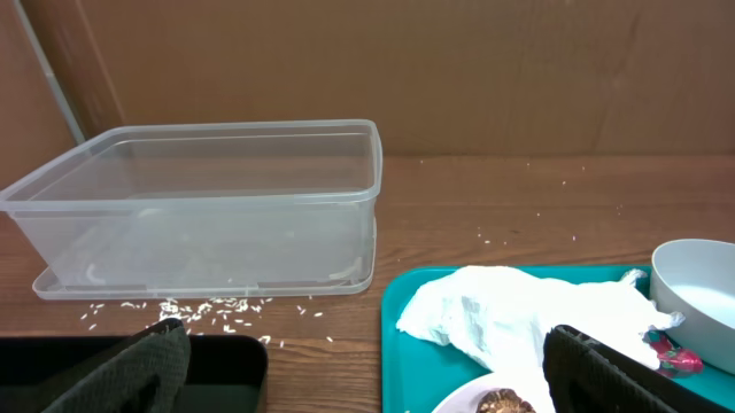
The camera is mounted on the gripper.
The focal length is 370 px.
(1) distance gripper fingertips→the white napkin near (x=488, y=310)? Round it.
Solution: 19 cm
(2) In its own camera frame, must the tool tip rise or drop to point straight at the big teal serving tray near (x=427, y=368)?
Solution: down
(3) Do we move right or left to line up with the big teal serving tray?
Solution: right
(4) how far ahead along the gripper direction is the big teal serving tray
Round it.
Solution: 12 cm
